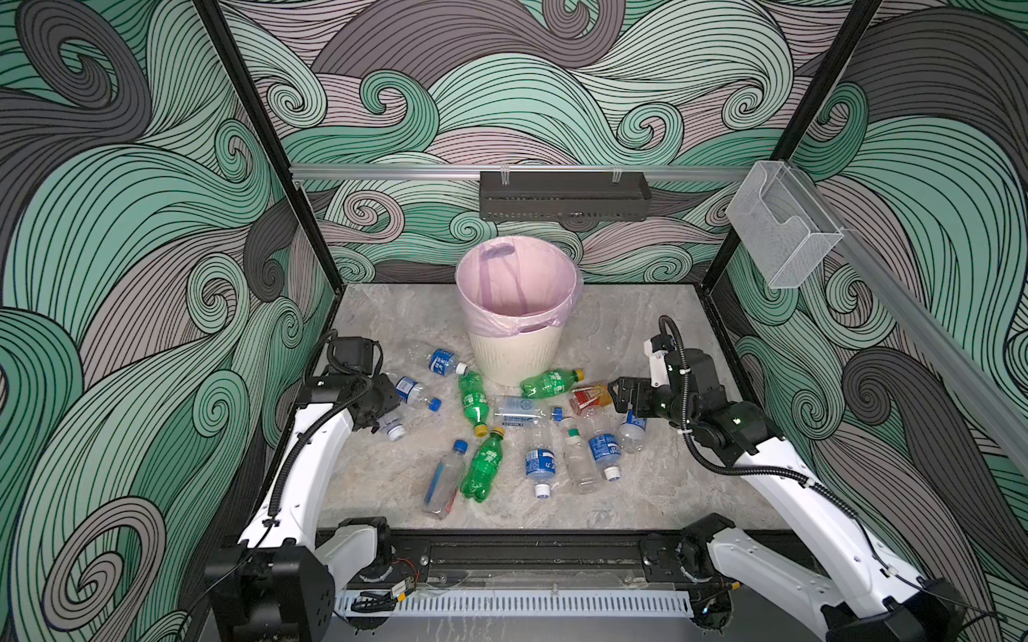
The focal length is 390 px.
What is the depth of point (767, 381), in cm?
100.5
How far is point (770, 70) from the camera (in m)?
0.81
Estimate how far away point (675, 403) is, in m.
0.62
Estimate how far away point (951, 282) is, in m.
0.59
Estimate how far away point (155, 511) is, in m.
0.63
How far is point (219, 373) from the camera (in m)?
0.78
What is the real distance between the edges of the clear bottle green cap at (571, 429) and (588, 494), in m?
0.14
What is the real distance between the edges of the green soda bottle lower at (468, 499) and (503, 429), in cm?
16.4
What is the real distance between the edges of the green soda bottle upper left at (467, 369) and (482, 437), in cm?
17.1
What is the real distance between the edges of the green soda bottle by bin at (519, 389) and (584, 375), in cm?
16.8
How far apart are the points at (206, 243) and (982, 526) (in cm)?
133.3
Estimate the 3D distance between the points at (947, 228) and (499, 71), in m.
0.82
